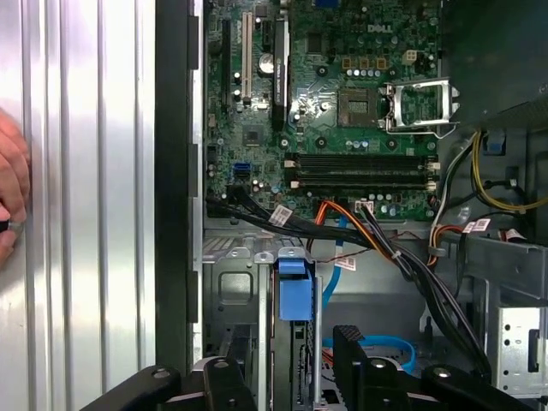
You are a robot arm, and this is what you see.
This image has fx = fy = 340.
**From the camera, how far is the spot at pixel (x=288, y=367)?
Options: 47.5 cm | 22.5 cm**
22.5 cm

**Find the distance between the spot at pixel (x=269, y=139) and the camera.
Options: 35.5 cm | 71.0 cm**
35.5 cm

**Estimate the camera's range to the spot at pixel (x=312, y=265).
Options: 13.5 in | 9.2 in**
9.2 in

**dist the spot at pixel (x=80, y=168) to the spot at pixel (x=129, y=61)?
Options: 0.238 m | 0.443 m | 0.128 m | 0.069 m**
0.128 m

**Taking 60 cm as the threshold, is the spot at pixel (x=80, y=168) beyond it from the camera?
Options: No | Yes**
No

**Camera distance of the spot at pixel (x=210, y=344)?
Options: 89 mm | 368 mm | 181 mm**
368 mm

